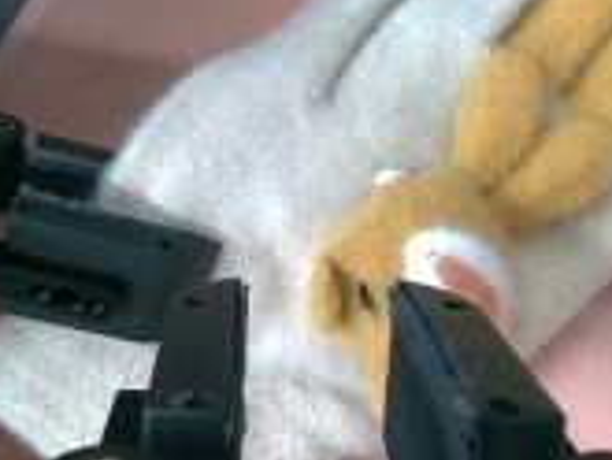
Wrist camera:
Measured from the camera, the cream glove seen at (268, 135) is 17.1 cm away.
Straight-line distance, the spot at (376, 131) to the cream glove seen at (268, 135): 2.3 cm.
From the lens, the spot at (298, 120) is about 17.6 cm away.
Measured from the camera, the spot at (276, 283) is 16.5 cm away.
The photo places the spot at (20, 179) at a depth of 17.3 cm.
